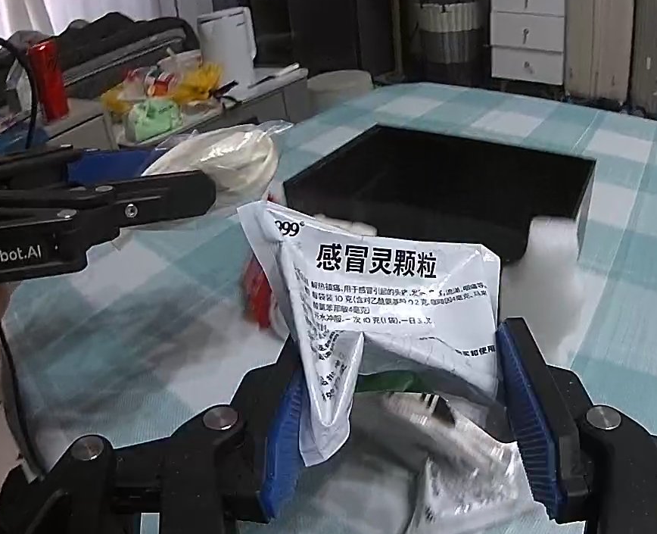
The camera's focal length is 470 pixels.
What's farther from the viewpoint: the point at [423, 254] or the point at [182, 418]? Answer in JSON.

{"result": "point at [182, 418]"}

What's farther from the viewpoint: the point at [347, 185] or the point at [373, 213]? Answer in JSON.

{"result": "point at [347, 185]"}

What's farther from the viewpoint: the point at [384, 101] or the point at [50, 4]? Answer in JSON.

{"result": "point at [50, 4]"}

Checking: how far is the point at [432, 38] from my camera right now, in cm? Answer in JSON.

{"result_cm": 217.1}

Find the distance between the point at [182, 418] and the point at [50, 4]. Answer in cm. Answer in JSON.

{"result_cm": 372.5}

